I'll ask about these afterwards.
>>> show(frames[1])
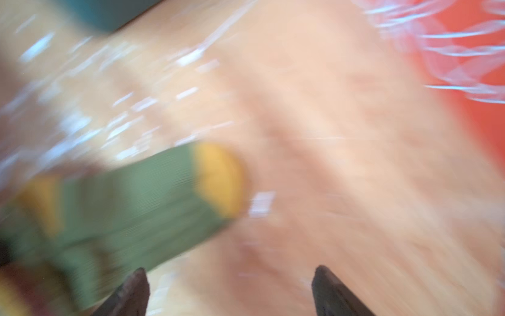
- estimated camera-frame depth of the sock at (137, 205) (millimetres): 176
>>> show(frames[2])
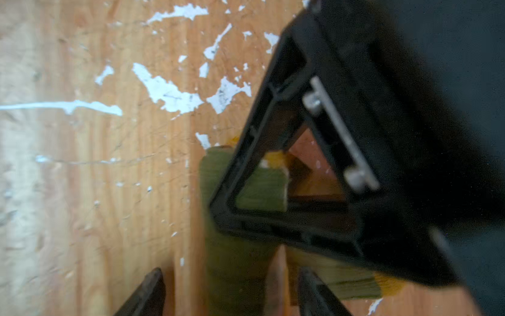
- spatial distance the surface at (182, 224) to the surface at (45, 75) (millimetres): 91
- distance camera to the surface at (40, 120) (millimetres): 80
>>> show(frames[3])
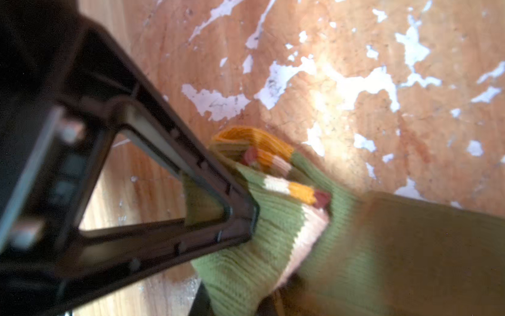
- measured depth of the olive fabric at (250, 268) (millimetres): 78
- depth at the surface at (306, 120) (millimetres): 106
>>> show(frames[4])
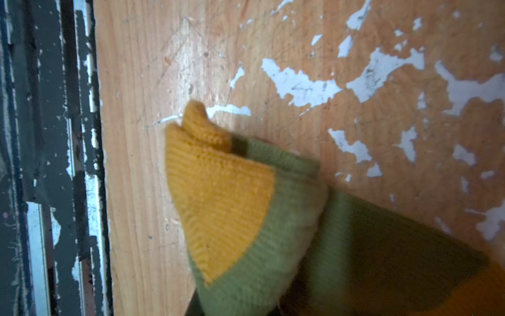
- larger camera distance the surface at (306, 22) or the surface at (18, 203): surface at (18, 203)
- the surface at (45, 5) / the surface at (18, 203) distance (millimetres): 122
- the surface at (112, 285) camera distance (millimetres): 118
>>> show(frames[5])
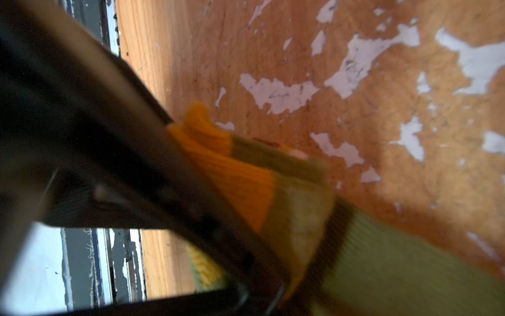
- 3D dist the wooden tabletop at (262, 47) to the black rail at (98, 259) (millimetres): 211
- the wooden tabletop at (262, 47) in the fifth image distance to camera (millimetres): 101
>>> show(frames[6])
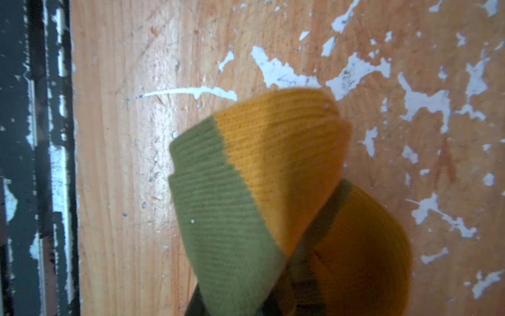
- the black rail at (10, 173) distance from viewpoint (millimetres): 106
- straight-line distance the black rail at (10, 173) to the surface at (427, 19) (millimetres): 240
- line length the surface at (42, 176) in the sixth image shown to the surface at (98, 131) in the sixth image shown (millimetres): 46
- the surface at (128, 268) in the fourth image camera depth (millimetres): 116
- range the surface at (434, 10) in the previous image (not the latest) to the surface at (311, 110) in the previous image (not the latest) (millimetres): 49
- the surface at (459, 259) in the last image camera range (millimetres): 126
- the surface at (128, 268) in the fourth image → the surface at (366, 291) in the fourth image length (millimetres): 130
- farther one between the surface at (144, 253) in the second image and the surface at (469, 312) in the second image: surface at (469, 312) in the second image
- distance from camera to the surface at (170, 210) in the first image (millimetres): 186
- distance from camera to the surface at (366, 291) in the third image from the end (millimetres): 102
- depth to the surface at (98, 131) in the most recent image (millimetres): 104
